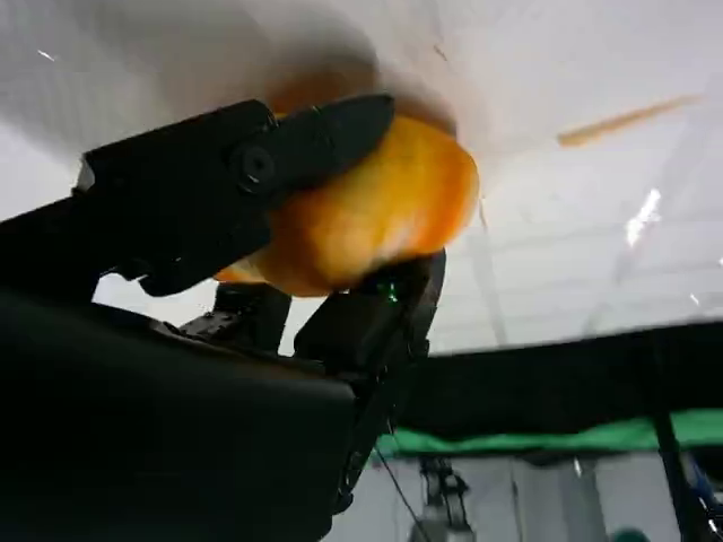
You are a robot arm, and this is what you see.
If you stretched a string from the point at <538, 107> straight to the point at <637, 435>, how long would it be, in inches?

30.2 inches

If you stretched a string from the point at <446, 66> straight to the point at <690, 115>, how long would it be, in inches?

3.5 inches

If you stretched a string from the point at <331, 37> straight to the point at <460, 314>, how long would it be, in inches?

11.4 inches

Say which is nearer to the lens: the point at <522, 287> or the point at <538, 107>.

The point at <538, 107>

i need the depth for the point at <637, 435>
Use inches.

28.3 inches

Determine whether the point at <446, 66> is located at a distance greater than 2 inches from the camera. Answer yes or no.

Yes

